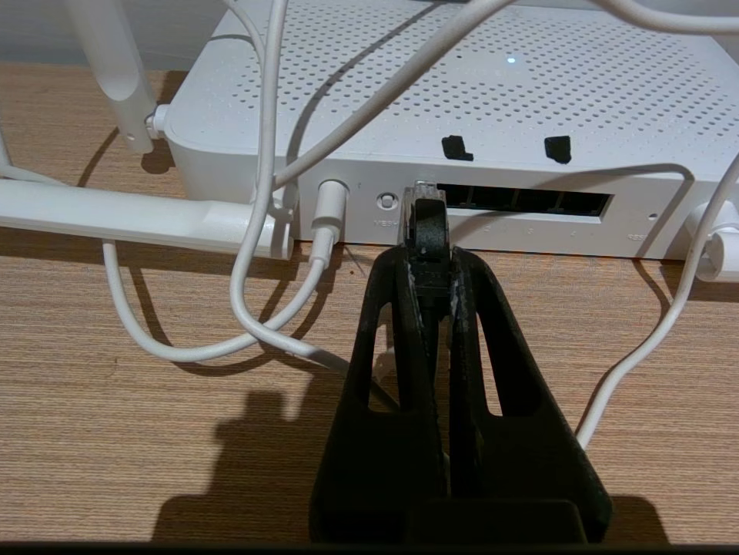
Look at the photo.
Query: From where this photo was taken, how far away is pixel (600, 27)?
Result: 21.8 cm
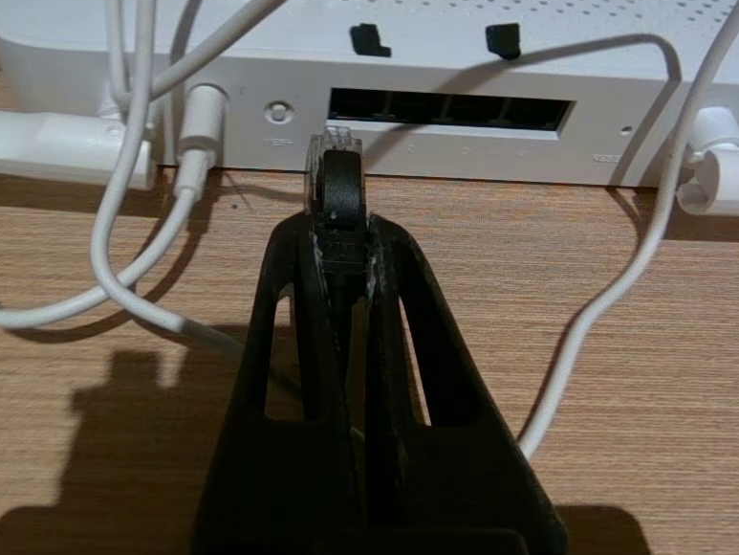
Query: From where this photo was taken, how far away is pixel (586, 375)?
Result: 14.9 cm
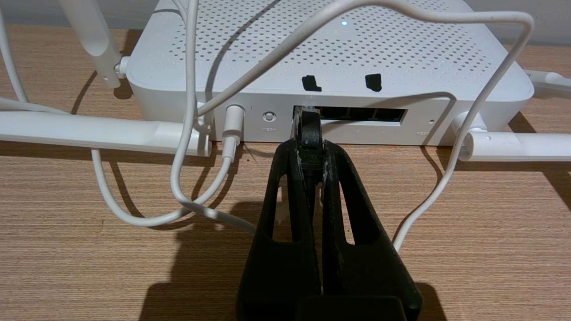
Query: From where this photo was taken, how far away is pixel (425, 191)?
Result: 16.7 cm
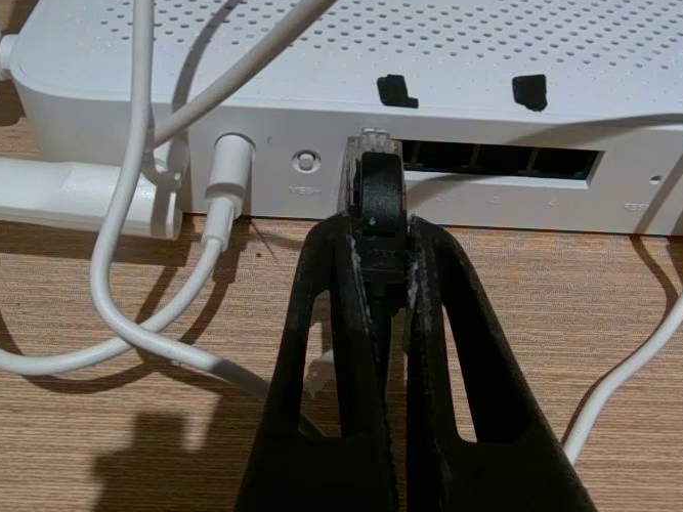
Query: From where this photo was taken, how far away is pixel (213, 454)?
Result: 13.7 cm
